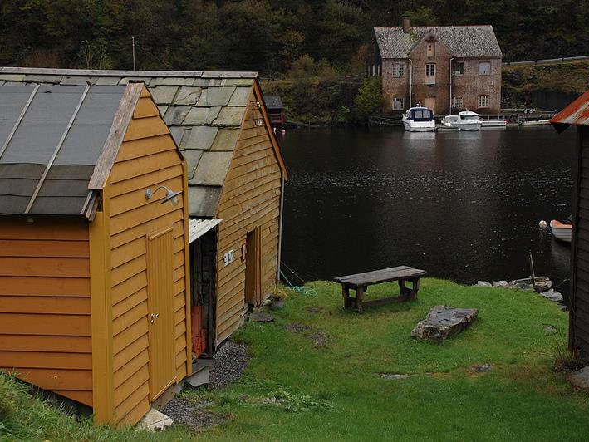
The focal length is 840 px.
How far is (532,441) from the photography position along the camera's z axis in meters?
10.7

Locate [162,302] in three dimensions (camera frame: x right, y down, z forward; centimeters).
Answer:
(-164, 101, 1046)

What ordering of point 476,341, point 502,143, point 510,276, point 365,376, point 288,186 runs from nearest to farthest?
point 365,376 < point 476,341 < point 510,276 < point 288,186 < point 502,143

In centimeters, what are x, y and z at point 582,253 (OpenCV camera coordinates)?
(470, 53, 1377)

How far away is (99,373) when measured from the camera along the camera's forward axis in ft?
28.7

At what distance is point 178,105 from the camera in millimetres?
16867

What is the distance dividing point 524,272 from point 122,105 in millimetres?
23265

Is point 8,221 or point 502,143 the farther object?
point 502,143

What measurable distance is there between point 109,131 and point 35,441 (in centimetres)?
356

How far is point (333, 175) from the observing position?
53134 millimetres

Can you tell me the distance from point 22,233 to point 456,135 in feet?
242

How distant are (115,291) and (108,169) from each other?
130 cm

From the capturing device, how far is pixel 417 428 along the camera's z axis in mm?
11123

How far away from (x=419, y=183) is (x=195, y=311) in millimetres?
35335

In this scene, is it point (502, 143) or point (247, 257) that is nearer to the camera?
point (247, 257)

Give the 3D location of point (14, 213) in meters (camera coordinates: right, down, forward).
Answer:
(-2.81, -0.07, 8.47)

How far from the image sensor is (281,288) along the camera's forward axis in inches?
827

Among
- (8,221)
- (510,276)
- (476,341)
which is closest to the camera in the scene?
(8,221)

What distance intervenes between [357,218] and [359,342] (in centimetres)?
2205

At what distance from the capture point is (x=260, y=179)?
19013 mm

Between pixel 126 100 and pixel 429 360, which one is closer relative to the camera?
pixel 126 100

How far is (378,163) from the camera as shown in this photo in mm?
58802

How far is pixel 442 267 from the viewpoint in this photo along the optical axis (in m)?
30.5
